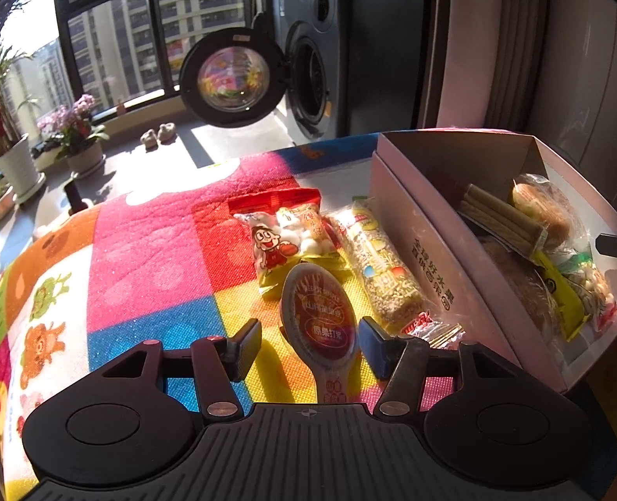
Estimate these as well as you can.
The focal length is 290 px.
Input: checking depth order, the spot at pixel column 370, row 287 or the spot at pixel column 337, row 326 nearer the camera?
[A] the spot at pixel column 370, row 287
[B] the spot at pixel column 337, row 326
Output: B
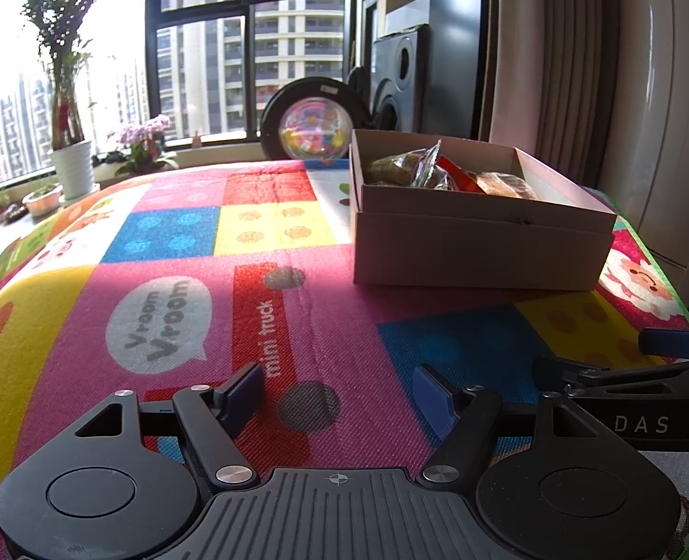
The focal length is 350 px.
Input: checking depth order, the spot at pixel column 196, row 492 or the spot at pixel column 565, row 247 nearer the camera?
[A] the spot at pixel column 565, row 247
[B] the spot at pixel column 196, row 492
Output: B
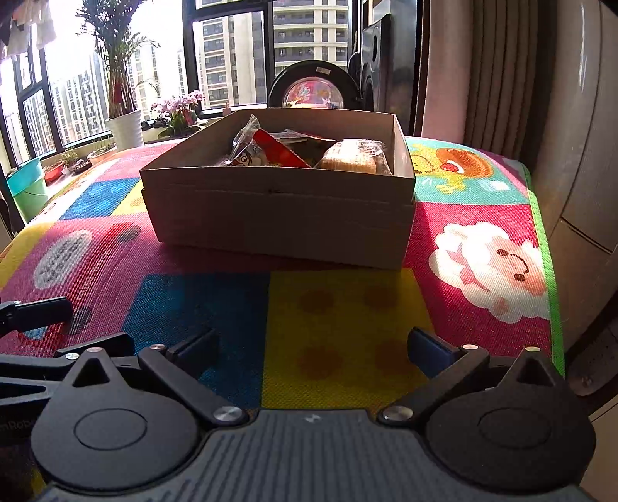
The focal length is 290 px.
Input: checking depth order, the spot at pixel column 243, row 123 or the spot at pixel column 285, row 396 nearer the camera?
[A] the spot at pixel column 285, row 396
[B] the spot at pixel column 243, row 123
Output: A
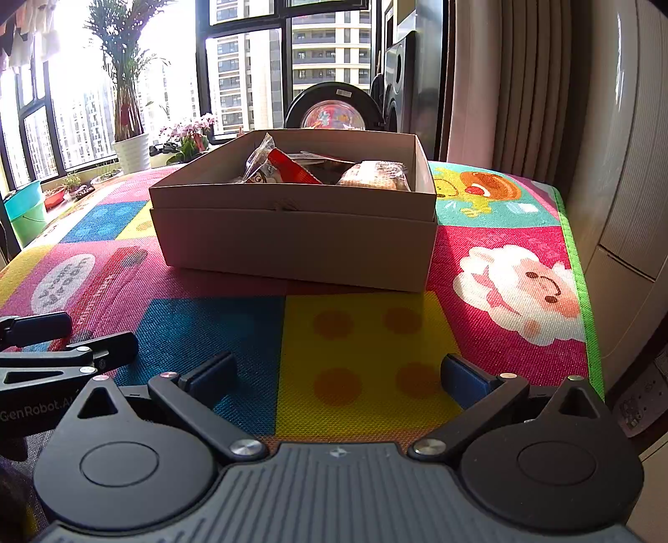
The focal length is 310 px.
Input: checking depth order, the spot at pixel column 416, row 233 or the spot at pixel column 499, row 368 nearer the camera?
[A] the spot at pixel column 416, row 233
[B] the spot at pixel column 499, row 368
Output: B
